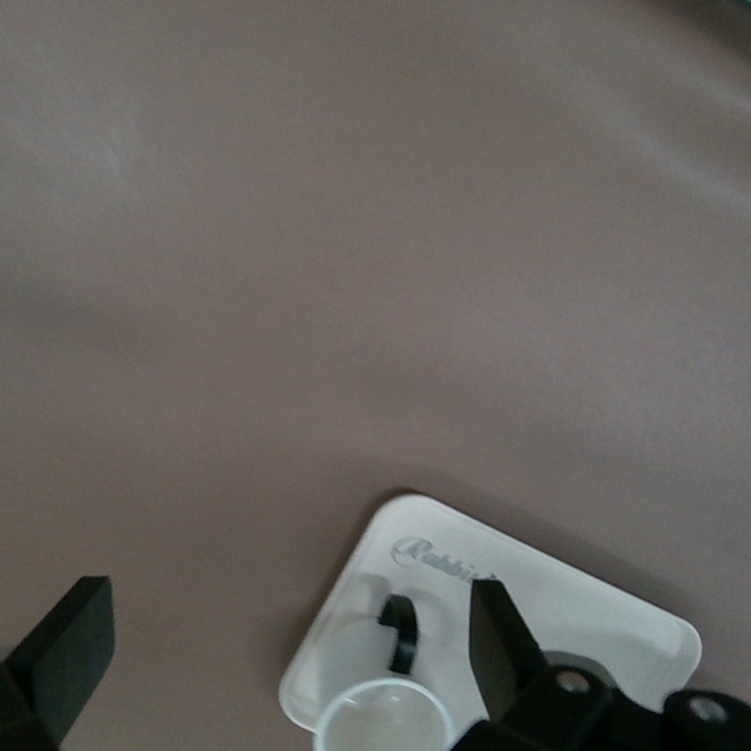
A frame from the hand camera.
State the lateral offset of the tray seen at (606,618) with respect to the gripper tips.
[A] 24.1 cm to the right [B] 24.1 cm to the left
[A] 24.1 cm to the right
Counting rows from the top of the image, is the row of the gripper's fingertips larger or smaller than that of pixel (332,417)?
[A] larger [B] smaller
[A] larger
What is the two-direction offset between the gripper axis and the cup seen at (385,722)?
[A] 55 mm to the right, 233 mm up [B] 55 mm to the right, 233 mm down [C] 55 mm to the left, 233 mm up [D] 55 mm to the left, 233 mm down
[B] 55 mm to the right, 233 mm down
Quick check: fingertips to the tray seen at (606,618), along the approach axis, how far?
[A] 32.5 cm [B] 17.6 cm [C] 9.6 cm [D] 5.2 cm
[A] 32.5 cm
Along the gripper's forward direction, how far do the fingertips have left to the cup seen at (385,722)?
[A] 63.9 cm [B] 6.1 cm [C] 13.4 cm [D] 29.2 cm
[D] 29.2 cm
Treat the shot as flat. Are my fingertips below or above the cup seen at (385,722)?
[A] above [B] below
[A] above
